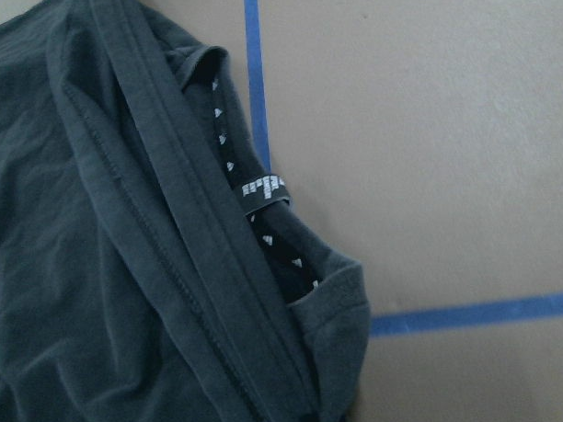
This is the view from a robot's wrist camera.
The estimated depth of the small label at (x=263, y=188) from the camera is 21.5 cm.
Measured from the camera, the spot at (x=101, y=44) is 27.5 cm away.
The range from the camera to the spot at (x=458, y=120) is 22.0 cm.
